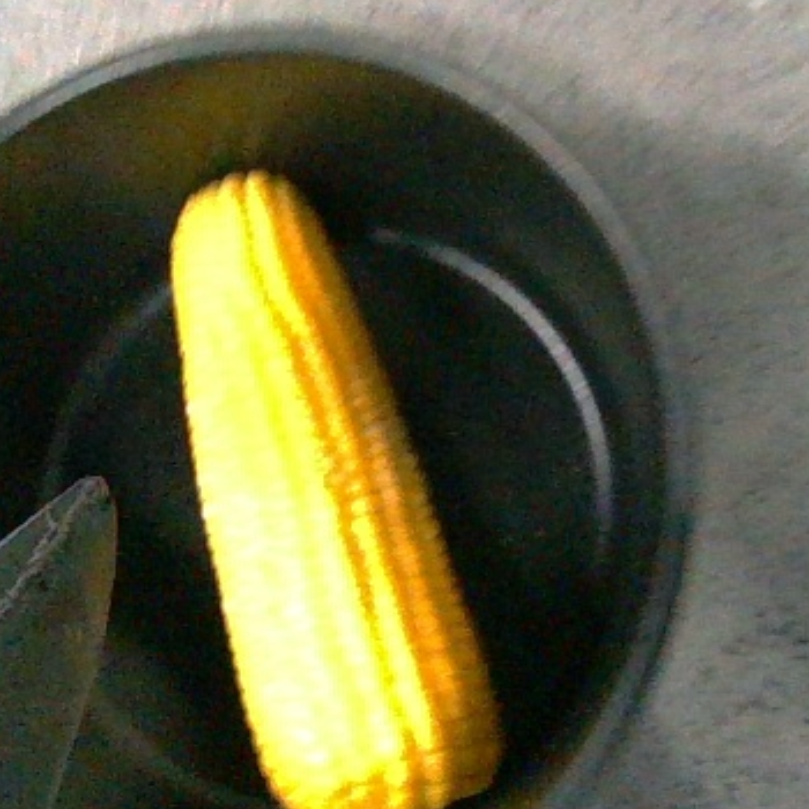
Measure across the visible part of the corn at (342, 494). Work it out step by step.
True size ~ 4.7 cm
Edge pixels: (209, 535), (419, 472)
Apparent size = sqrt((419 - 209)**2 + (535 - 472)**2) = 219 px
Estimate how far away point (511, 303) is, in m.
0.24
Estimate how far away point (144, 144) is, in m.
0.22
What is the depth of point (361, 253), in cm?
25.5
